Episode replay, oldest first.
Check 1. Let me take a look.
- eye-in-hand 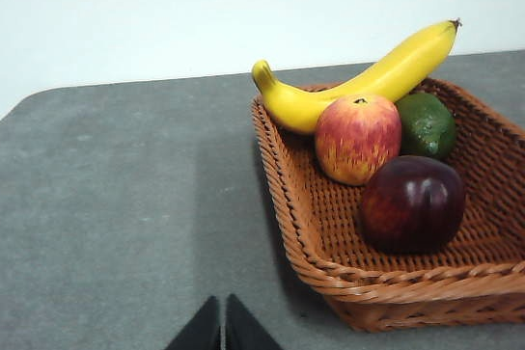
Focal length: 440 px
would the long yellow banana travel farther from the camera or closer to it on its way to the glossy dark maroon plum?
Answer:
closer
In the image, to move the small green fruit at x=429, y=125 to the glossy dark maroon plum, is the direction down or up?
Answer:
down
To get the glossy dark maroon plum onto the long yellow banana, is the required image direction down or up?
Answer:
up
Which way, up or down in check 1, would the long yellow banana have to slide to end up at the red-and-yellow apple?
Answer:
down
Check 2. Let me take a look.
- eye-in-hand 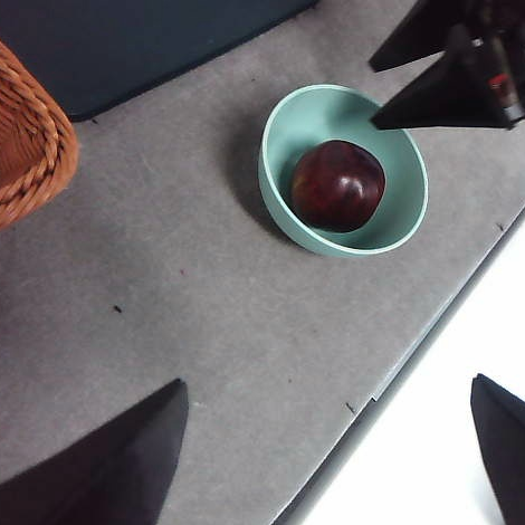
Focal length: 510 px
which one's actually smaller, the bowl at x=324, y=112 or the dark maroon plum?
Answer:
the dark maroon plum
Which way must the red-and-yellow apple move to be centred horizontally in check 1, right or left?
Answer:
left
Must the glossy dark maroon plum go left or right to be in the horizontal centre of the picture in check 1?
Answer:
left
